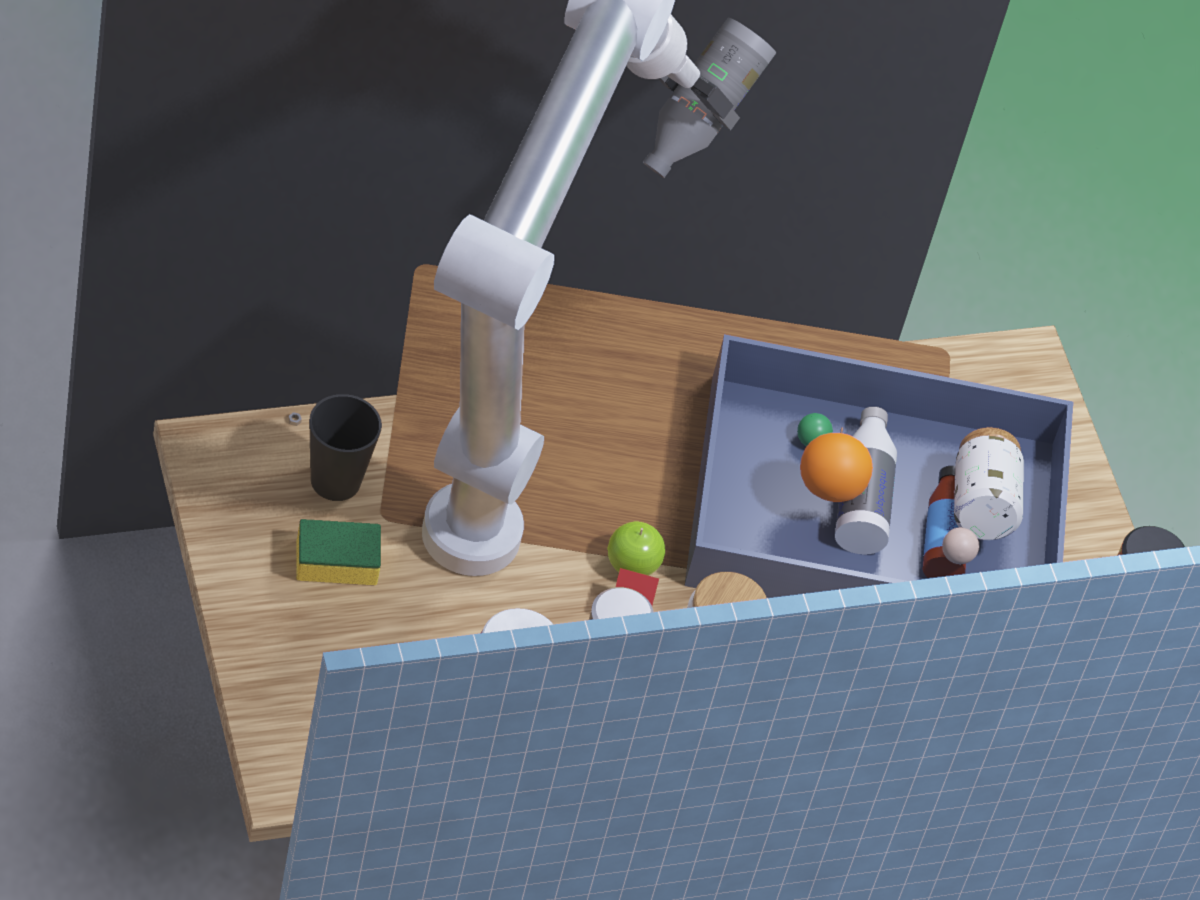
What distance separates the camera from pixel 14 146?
5.792 metres

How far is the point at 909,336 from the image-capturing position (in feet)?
19.119

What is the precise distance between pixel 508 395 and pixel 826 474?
0.457 m

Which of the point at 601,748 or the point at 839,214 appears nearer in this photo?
the point at 601,748

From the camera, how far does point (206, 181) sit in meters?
4.918

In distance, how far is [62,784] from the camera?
17.011 ft

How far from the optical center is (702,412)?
4803 mm

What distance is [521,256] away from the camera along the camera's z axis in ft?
13.484

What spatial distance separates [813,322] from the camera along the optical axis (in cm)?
543.7

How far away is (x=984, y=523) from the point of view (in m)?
4.661

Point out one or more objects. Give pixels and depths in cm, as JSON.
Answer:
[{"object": "ball", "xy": [960, 545], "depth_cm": 463.5}]

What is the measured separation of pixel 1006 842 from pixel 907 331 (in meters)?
1.488

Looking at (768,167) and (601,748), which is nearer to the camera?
(601,748)

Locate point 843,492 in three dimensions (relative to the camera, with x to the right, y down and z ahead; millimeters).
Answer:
(265, 46, 4647)

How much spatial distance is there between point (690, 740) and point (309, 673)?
1.787 feet

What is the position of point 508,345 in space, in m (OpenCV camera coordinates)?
(-0.091, -0.103, 4.232)

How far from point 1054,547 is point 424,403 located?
71.4cm

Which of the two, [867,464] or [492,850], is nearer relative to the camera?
[492,850]
